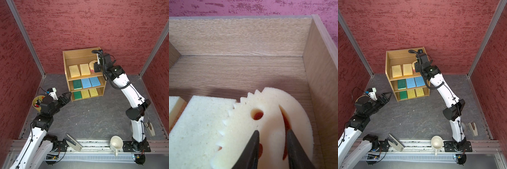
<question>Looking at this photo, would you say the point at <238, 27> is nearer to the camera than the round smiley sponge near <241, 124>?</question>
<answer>no</answer>
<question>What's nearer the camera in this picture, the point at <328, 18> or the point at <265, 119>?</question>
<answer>point at <265, 119></answer>
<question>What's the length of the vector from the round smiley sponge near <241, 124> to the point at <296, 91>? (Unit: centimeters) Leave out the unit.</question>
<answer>11</answer>
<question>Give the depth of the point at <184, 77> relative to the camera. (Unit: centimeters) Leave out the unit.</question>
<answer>23</answer>
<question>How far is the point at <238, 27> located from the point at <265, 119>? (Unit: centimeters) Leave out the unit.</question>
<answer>17</answer>
